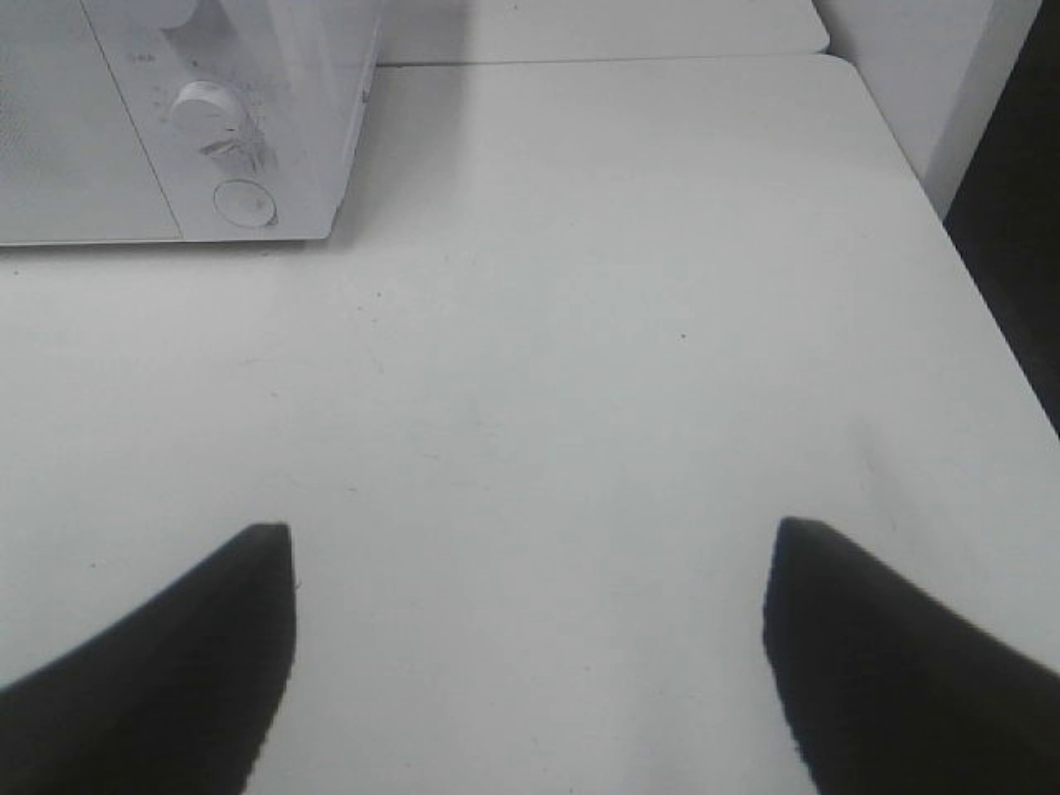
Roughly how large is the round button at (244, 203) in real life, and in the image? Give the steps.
True size ≈ 3.6 cm
Edges: (214, 203), (274, 203)
Size in the image = 274 − 214 = 60 px
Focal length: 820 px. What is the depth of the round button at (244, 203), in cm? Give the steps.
Depth = focal length × true size / size in the image = 820 × 3.6 / 60 = 49.2 cm
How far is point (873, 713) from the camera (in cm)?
9.1
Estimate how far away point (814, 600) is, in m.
0.10
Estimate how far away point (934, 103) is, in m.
0.57
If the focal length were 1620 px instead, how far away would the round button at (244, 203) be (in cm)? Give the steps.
Depth = focal length × true size / size in the image = 1620 × 3.6 / 60 = 97.2 cm
